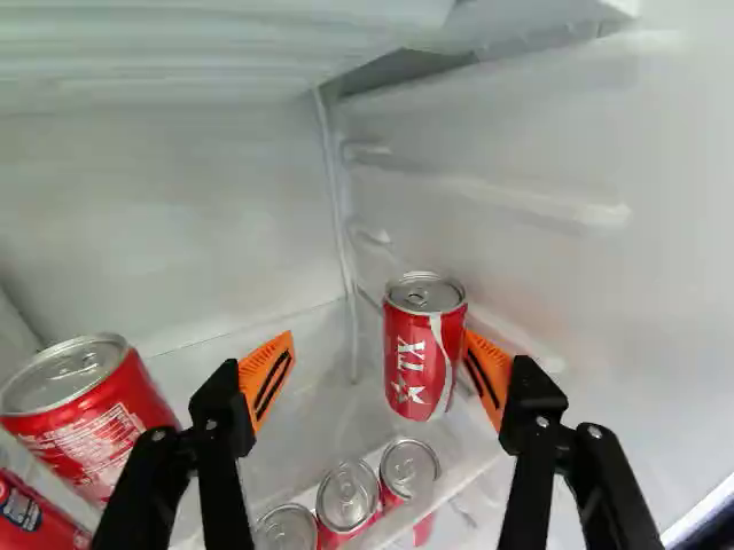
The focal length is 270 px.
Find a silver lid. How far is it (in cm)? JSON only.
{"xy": [348, 495], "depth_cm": 22.3}
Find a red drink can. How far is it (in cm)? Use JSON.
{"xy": [408, 464], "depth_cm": 24.7}
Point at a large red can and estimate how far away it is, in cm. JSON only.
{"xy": [80, 403], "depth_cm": 11.8}
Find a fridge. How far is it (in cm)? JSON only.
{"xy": [225, 169], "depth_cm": 27.5}
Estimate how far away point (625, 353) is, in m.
0.12
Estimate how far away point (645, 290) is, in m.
0.11
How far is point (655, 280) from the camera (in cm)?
10.9
